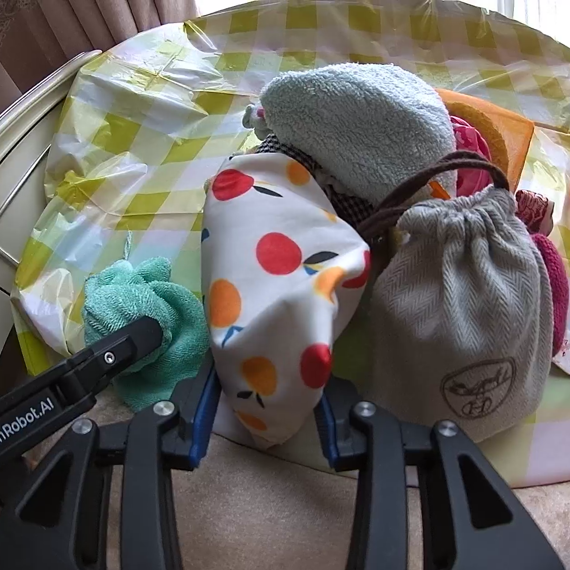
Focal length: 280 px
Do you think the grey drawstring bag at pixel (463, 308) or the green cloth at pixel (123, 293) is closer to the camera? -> grey drawstring bag
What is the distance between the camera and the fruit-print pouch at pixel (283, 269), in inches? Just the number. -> 3.6
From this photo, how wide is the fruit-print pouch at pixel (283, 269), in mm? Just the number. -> 55
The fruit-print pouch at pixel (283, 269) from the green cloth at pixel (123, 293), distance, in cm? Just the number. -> 10.6
